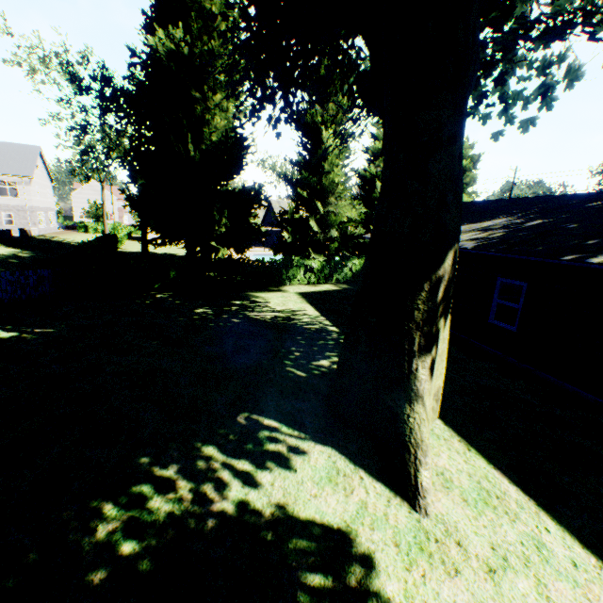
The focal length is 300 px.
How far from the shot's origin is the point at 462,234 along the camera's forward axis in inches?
455

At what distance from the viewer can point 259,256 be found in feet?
134

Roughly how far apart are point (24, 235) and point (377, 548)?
4569 cm

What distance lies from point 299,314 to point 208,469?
30.8 ft

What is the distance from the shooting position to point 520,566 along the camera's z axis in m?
3.83

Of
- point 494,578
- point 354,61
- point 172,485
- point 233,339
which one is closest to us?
point 494,578

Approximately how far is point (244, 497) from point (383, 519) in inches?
81.8

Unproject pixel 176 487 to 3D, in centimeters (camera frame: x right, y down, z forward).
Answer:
(-194, 289, 469)

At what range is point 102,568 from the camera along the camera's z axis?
3566mm

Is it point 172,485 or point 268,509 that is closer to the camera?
point 268,509

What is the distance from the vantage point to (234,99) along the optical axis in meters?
21.2

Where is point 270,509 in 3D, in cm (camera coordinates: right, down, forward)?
(-45, 304, 442)

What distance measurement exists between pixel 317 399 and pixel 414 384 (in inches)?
109

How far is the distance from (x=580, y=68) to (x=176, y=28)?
2261cm

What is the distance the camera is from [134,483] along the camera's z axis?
4715mm

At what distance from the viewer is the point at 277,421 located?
638 centimetres

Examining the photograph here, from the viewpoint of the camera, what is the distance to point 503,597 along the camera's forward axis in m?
3.49

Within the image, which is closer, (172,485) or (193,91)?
(172,485)

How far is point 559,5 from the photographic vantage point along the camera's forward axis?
331 inches

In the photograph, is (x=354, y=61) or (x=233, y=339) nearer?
(x=233, y=339)

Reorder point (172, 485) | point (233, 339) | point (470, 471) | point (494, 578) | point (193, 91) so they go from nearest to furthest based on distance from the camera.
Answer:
point (494, 578) < point (172, 485) < point (470, 471) < point (233, 339) < point (193, 91)

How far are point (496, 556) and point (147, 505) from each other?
189 inches

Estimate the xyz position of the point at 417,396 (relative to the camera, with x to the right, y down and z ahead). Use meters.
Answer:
(1.98, 1.61, 5.13)
